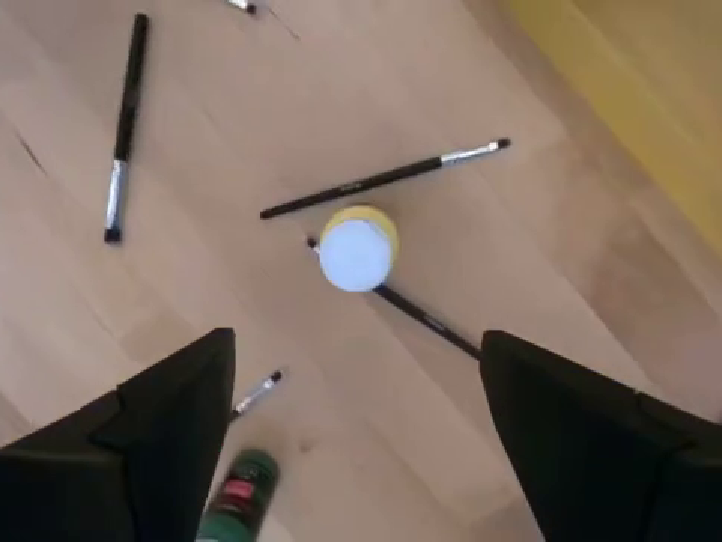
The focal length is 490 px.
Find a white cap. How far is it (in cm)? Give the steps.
Position in the image: (355, 243)
Endpoints: (319, 255), (391, 255)
Span in pixels = 391 - 319 = 72 px
Physical span ≈ 2.7 cm
Distance = focal length · physical span / span in pixels = 490 · 2.7 / 72 = 18.4 cm
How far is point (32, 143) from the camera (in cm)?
29.7
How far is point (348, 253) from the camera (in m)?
0.180
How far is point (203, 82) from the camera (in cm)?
27.5
